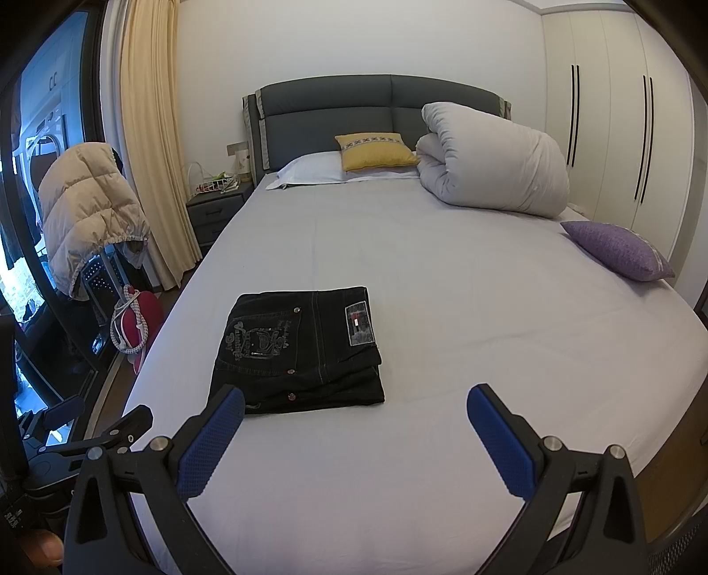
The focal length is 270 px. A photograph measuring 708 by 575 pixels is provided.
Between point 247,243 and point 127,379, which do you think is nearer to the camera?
point 247,243

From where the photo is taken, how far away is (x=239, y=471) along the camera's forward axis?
0.940 ft

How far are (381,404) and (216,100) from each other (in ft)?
7.57

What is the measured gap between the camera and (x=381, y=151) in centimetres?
137.9

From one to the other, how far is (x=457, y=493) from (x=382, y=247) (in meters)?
0.61

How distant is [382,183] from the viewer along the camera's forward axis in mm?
1296

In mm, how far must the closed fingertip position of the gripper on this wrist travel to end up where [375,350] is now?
285

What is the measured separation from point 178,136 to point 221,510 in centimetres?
226.7

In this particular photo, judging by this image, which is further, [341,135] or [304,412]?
[341,135]

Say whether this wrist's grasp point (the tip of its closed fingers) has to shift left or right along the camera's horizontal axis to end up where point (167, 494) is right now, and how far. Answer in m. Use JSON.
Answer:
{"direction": "left", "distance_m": 0.051}

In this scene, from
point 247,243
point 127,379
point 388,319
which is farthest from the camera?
point 127,379

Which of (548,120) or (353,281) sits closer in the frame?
(353,281)

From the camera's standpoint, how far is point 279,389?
366mm

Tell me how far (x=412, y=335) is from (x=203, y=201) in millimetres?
1821

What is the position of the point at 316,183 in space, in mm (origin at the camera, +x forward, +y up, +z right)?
(1408, 673, -214)

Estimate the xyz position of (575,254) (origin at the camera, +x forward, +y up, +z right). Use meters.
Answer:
(0.696, 0.170, 0.746)

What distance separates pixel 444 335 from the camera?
0.46m

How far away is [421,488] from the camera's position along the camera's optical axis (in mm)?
266

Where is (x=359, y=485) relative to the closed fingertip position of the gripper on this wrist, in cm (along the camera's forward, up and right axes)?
(14.6, -17.9, 0.4)

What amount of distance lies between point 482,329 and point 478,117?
3.135ft

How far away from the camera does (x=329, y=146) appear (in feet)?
5.61

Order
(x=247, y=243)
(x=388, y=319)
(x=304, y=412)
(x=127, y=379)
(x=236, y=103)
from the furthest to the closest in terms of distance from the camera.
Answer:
(x=236, y=103) → (x=127, y=379) → (x=247, y=243) → (x=388, y=319) → (x=304, y=412)

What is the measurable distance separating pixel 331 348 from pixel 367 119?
188.2 centimetres

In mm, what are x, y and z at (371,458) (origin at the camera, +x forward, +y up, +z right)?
(304, -191, 21)

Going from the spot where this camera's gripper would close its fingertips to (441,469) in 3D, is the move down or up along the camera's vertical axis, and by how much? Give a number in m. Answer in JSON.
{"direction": "down", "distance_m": 0.167}

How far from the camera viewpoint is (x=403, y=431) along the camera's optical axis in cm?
33.2

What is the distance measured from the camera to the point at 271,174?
172.2 cm
